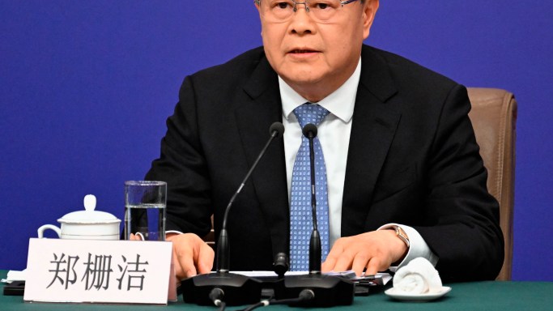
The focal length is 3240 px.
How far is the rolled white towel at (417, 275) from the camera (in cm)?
468.7
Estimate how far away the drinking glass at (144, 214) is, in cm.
475.0
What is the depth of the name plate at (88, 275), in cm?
461.1
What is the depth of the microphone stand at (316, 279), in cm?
460.8
